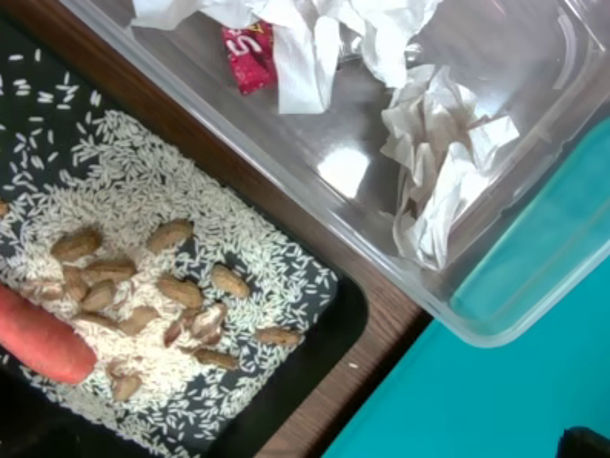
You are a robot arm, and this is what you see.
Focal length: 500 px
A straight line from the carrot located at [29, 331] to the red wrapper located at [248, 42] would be 18.9 cm long.
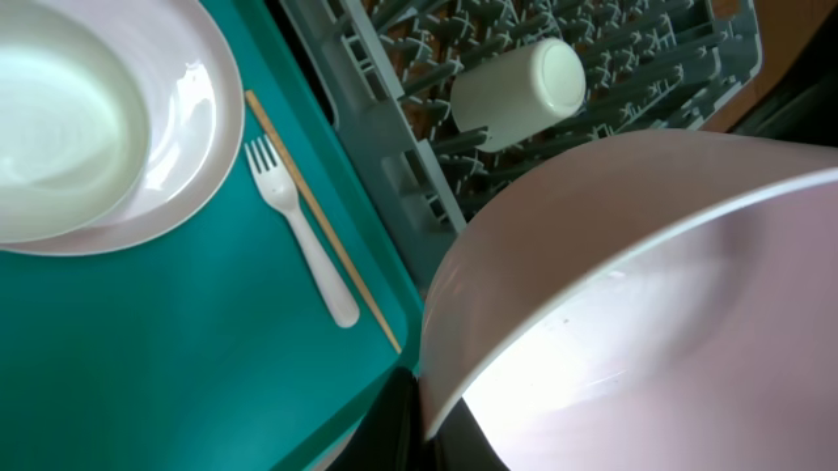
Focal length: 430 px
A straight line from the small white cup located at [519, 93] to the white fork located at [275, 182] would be 18.8 cm long.
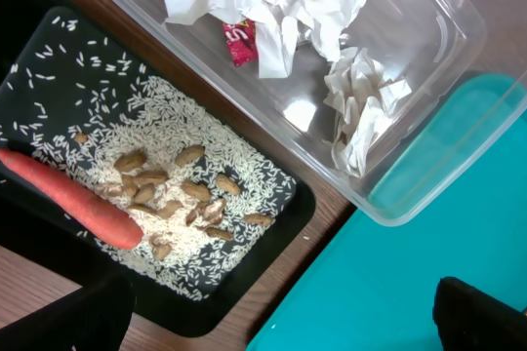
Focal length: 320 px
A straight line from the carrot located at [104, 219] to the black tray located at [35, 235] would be 6.4 cm long.
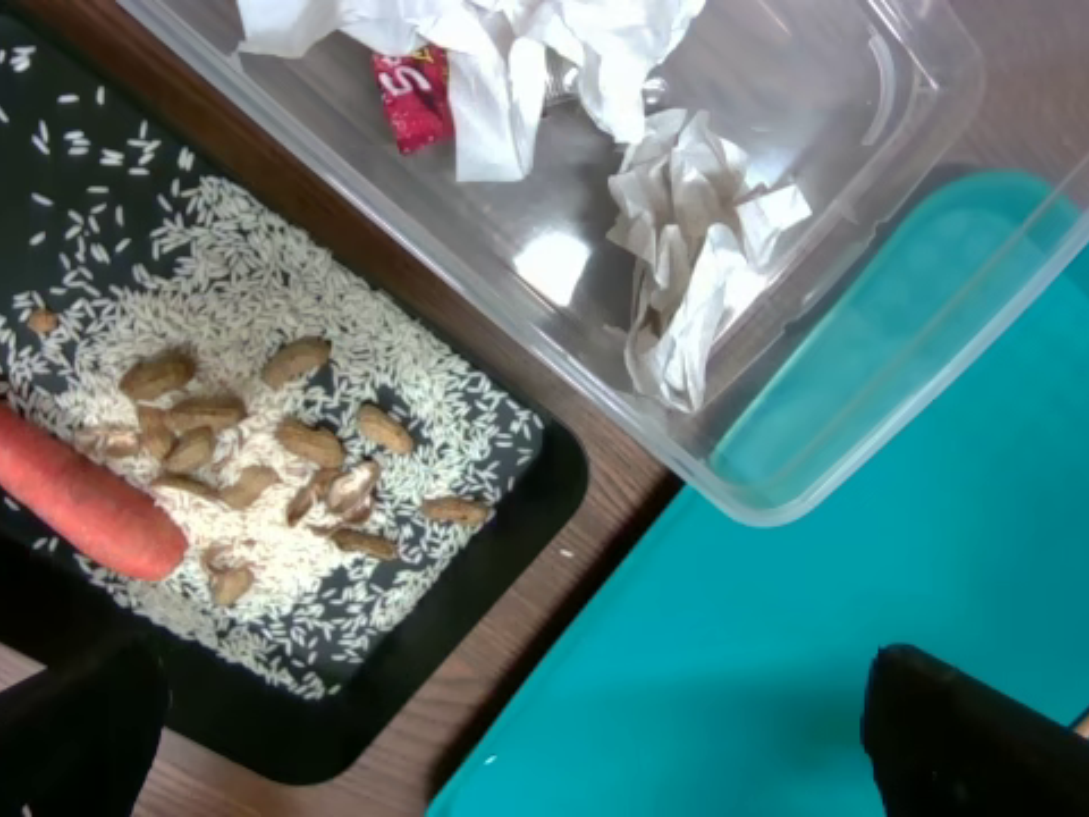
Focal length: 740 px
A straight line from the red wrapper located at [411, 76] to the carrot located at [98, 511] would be 19.0 cm long.
